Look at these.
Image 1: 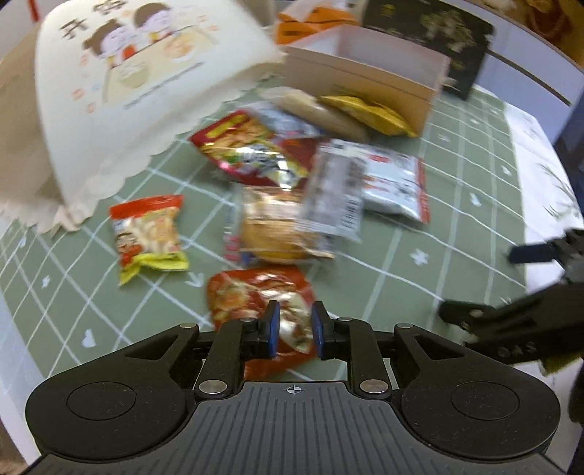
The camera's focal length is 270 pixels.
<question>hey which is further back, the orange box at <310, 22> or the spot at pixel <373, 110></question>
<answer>the orange box at <310, 22></answer>
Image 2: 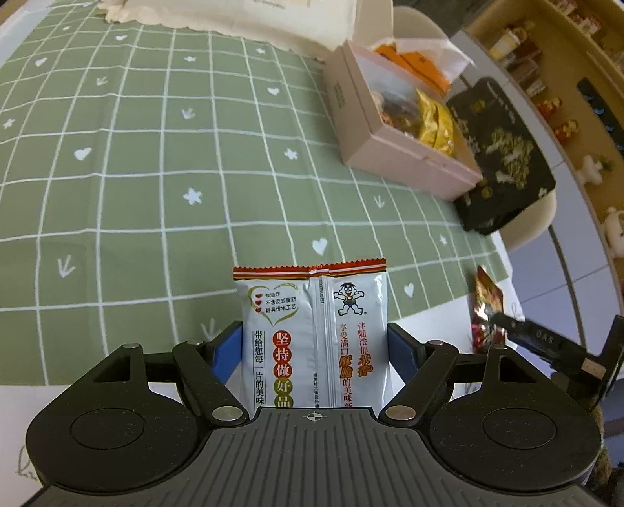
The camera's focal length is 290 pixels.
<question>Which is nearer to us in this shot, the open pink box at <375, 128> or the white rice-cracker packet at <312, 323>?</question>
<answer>the white rice-cracker packet</answer>
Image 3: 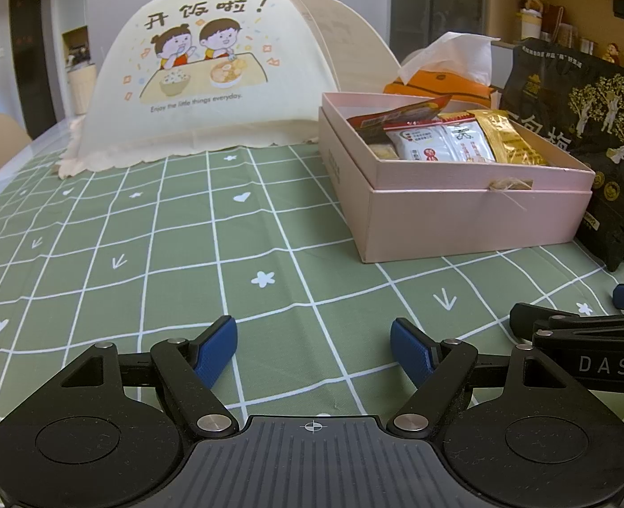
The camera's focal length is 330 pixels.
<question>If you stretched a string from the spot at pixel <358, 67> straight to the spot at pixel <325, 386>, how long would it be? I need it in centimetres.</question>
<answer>68 cm</answer>
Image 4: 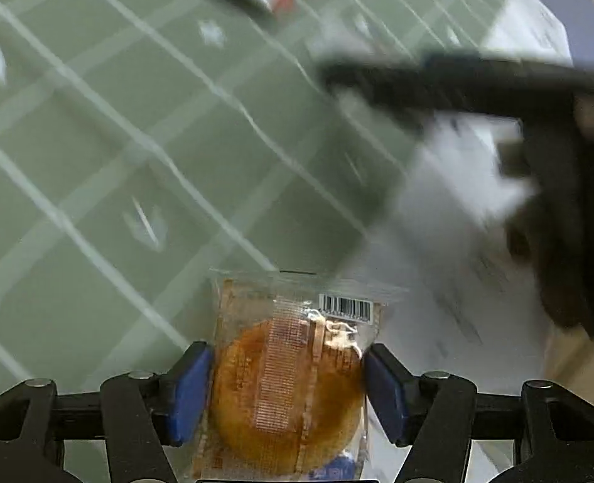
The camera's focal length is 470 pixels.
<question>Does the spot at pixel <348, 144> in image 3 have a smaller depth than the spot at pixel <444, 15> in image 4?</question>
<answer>yes</answer>
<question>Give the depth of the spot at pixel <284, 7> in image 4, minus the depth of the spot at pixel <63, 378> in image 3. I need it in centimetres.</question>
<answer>18 cm</answer>
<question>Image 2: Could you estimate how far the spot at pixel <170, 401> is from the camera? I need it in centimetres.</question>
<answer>6 cm</answer>
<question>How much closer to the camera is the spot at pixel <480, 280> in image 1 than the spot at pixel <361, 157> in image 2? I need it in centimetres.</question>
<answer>10 cm</answer>
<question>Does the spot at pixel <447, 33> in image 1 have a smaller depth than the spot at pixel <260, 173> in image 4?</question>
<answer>no</answer>
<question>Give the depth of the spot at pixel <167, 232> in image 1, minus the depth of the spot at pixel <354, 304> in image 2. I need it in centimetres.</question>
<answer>7 cm</answer>
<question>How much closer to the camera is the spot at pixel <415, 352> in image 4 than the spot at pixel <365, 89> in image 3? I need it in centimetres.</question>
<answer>44 cm</answer>
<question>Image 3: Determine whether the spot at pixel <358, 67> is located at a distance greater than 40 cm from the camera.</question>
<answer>yes</answer>
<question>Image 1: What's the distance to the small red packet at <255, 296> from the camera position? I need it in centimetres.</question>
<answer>18 cm</answer>
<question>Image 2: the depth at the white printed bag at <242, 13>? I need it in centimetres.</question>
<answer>31 cm</answer>
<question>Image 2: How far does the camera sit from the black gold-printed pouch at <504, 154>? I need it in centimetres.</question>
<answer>35 cm</answer>
